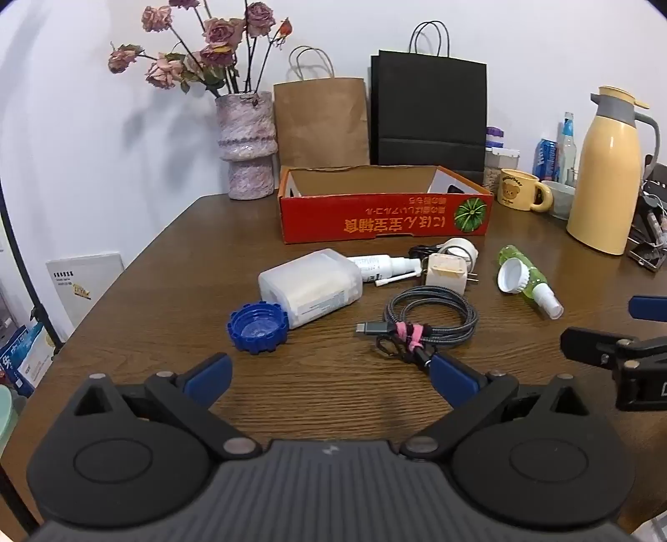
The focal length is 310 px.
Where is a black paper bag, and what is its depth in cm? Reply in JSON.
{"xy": [427, 100], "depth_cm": 56.2}
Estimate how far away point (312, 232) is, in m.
0.438
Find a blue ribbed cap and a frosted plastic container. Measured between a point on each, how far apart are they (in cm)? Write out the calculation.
Blue ribbed cap: pixel (255, 328), depth ≈ 26.8 cm
Frosted plastic container: pixel (318, 283), depth ≈ 28.5 cm
Difference in the image plane ≈ 6.8 cm
Depth difference = 28.5 - 26.8 = 1.7 cm
Straight-line distance = √(difference in the image plane² + depth difference²) = √(6.8² + 1.7²) = 7.0 cm
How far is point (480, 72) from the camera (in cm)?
51.7
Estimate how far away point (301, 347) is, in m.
0.264
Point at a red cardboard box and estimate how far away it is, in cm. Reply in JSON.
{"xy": [359, 202], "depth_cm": 41.8}
